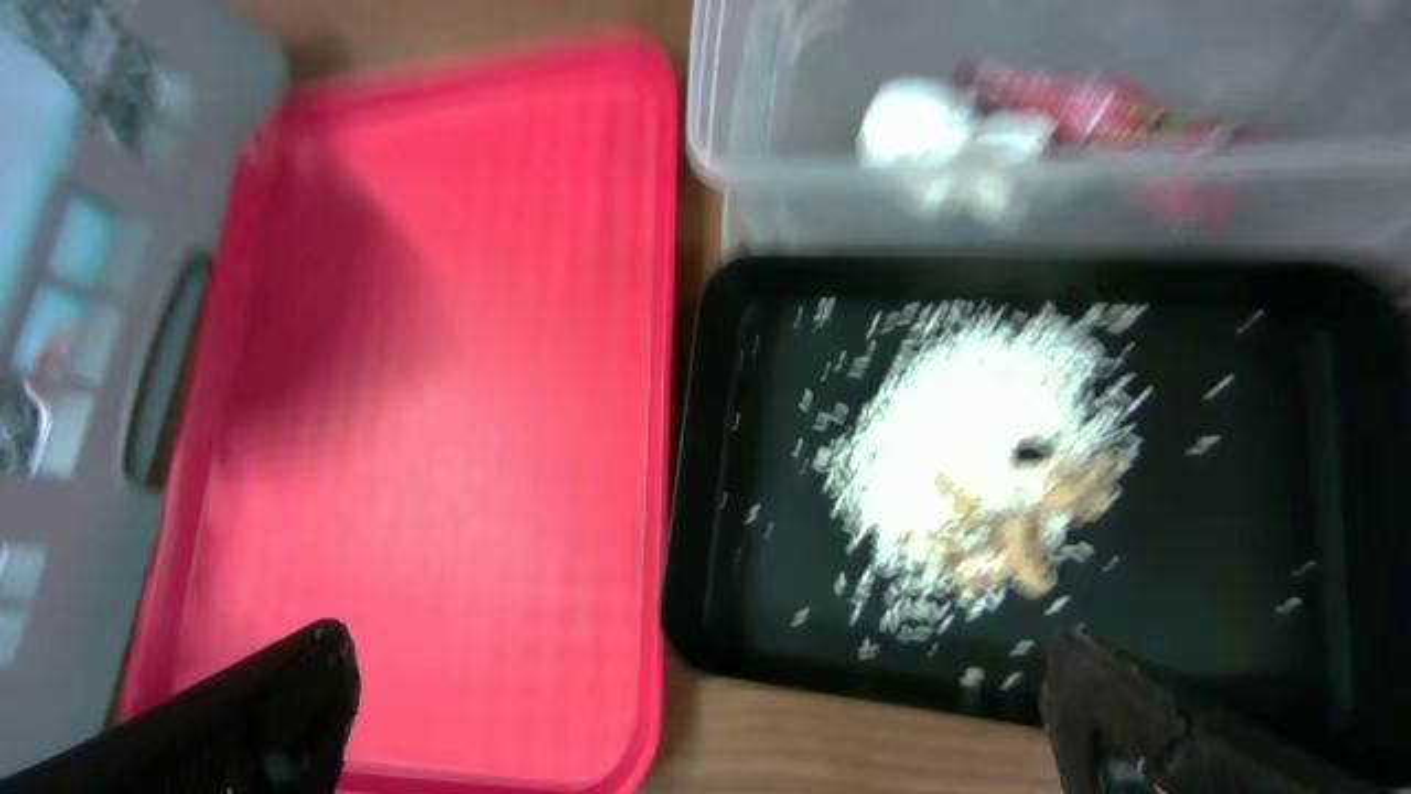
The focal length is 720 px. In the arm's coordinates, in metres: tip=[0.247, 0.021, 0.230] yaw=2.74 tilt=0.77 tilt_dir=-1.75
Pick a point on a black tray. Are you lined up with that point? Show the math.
Black tray: at (1295, 495)
Where the gripper would land if it went straight down: (810, 639)
Gap right in the image ≈ 0.194 m
Gap up in the image ≈ 0.055 m
Image right, in the arm's axes = (cos(yaw), sin(yaw)) = (cos(2.74), sin(2.74)) = (-0.920, 0.391)
Image up, in the arm's axes = (-sin(yaw), cos(yaw)) = (-0.391, -0.920)
Move = gap right × image right + gap up × image up = 0.194 × (-0.920, 0.391) + 0.055 × (-0.391, -0.920) = (-0.200, 0.025) m
New position = tip + move = (0.247, 0.021) + (-0.200, 0.025) = (0.047, 0.046) m
Distance to move = √((-0.200)² + 0.025²) = 0.202 m
Lined up (within 0.02 m)? 0.202 ≥ 0.02, so no
